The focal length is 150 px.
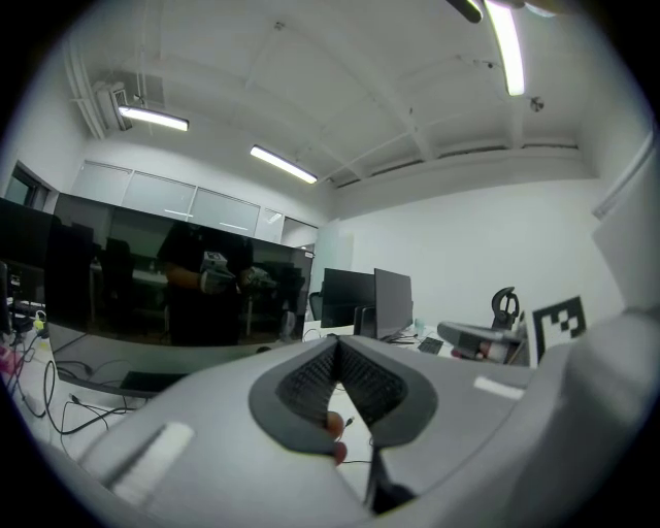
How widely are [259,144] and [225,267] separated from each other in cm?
334.6

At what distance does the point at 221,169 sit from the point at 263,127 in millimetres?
1053

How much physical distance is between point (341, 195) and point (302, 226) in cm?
125.2

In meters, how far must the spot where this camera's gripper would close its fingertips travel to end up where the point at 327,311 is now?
0.810

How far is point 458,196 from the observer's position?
5.806 ft

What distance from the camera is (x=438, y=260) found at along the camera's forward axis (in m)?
1.901

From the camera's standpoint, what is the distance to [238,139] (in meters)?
2.188

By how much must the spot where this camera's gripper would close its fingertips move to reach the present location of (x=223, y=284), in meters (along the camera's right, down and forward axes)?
(-0.219, -0.012, 0.154)

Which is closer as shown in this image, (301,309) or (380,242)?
(301,309)

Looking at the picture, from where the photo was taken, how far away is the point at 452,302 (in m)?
1.700

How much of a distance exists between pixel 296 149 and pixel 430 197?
261.4 centimetres

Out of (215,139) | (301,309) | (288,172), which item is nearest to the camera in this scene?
(301,309)

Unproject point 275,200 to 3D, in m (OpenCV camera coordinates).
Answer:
(-1.102, -1.221, 2.829)

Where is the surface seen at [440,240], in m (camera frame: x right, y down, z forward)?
(1.517, -0.307, 1.904)

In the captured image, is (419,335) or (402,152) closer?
(419,335)

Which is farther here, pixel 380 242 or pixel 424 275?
pixel 380 242

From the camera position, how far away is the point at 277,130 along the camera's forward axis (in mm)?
2181

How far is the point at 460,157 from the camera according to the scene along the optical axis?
1720mm

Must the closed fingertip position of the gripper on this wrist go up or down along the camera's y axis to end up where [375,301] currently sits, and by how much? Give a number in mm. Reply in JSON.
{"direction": "down", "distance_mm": 121}

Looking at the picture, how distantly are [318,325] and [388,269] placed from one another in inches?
66.13

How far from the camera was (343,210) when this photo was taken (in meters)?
3.451

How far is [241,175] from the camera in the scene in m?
2.347

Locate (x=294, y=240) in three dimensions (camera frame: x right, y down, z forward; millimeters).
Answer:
(-810, -473, 3266)

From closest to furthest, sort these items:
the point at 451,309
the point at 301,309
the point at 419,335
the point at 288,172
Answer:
the point at 301,309 < the point at 419,335 < the point at 451,309 < the point at 288,172

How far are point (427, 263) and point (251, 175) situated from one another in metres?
3.309

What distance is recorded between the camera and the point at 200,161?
1834 millimetres

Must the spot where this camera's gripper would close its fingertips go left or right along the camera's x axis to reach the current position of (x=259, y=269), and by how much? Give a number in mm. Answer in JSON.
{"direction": "left", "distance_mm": 163}
